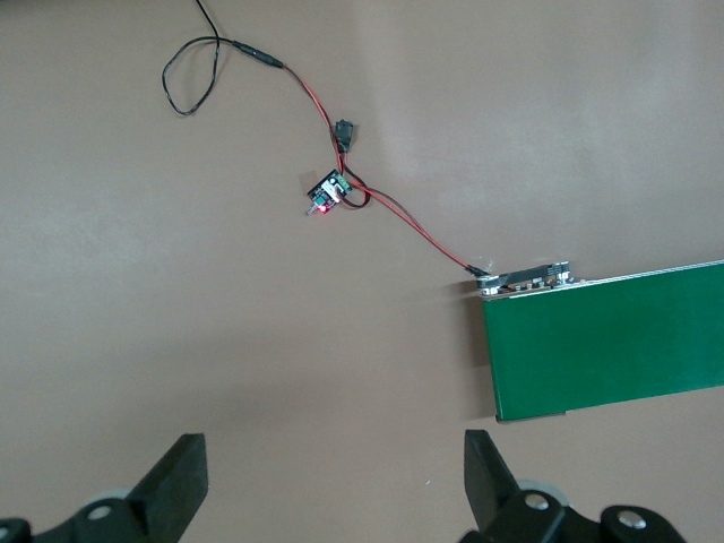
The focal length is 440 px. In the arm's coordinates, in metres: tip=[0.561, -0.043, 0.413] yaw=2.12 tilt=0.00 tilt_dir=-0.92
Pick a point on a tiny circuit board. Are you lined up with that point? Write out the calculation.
Tiny circuit board: at (328, 192)
Going straight down, the gripper lands at: (359, 295)
Gap right in the image ≈ -0.037 m
Gap up in the image ≈ 0.134 m
Image right, in the arm's axes = (cos(yaw), sin(yaw)) = (cos(2.12), sin(2.12)) = (-0.522, 0.853)
Image up, in the arm's axes = (-sin(yaw), cos(yaw)) = (-0.853, -0.522)
Move = gap right × image right + gap up × image up = -0.037 × (-0.522, 0.853) + 0.134 × (-0.853, -0.522) = (-0.095, -0.102) m
Goal = tip + move = (0.561, -0.043) + (-0.095, -0.102) = (0.466, -0.145) m
Length of the move = √((-0.095)² + (-0.102)²) = 0.139 m
Lined up (within 0.02 m)? 0.139 ≥ 0.02, so no
